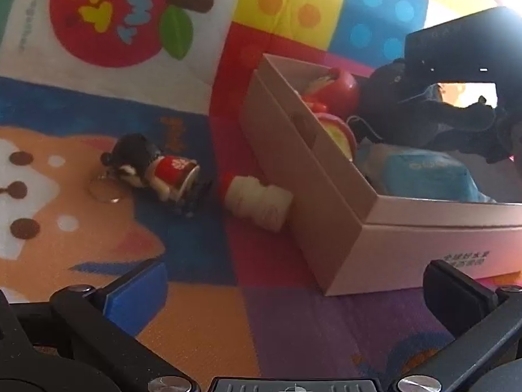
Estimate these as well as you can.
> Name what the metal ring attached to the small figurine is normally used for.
Holding keys
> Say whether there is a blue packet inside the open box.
Yes, there is a blue packet inside the open box.
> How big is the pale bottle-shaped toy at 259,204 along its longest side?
1.6 inches
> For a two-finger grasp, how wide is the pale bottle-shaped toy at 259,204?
1.0 inches
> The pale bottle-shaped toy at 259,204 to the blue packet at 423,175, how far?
4.3 inches
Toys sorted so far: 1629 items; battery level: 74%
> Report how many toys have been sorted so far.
So far, 1629 toys have been sorted.
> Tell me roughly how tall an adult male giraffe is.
An adult male giraffe is roughly 5.5 metres tall.
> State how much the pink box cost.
I can't tell what the pink box cost from a photo.
